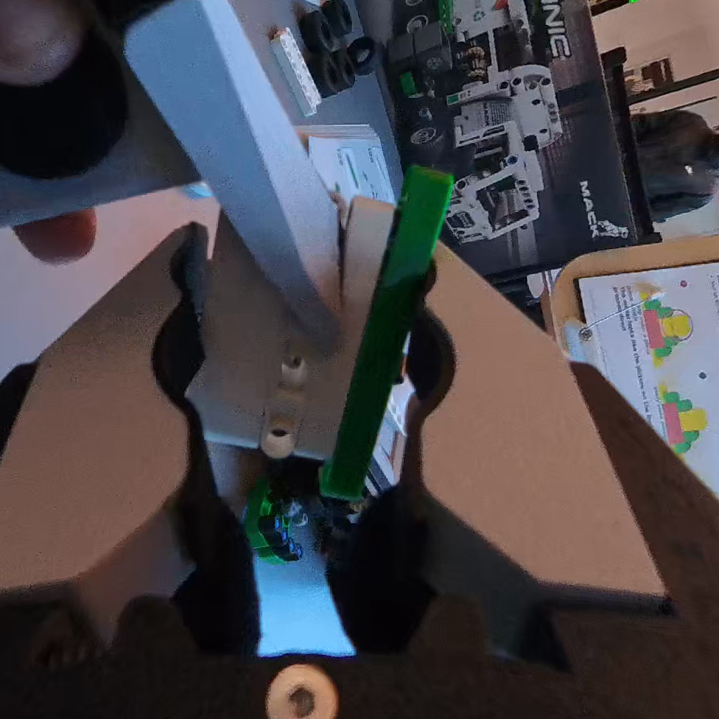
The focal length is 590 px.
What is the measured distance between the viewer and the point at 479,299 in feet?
0.356

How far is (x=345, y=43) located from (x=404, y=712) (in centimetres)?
53.4

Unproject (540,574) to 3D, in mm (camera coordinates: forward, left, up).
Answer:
(68, -19, -22)

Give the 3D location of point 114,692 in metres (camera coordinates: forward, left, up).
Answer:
(0.052, 0.021, -0.028)

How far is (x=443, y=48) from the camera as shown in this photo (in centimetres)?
52.8

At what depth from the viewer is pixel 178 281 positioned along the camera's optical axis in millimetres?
110

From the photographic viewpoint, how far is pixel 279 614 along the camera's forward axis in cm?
29.8

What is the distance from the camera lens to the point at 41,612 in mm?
61

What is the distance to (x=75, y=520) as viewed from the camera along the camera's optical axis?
6.9 cm

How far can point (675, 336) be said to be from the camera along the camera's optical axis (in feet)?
1.912

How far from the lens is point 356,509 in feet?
1.028

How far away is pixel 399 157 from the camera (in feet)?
1.918

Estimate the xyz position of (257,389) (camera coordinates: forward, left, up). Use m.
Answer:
(0.120, 0.021, -0.005)
